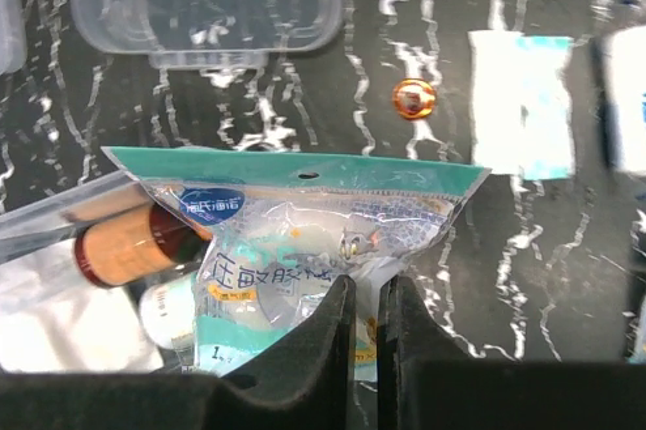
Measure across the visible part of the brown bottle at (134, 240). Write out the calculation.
Physical size: about 4.2 cm
Opposite edges: (124, 213), (147, 274)
Apparent size = sqrt((147 - 124)^2 + (274 - 213)^2) = 65 px
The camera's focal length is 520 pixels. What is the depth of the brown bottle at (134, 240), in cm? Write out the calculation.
Depth = focal length * physical size / apparent size = 520 * 4.2 / 65 = 33.6 cm
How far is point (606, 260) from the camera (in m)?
0.335
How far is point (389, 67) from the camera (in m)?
0.329
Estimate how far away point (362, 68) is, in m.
0.331
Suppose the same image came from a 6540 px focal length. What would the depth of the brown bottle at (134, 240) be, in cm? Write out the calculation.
Depth = focal length * physical size / apparent size = 6540 * 4.2 / 65 = 422.6 cm
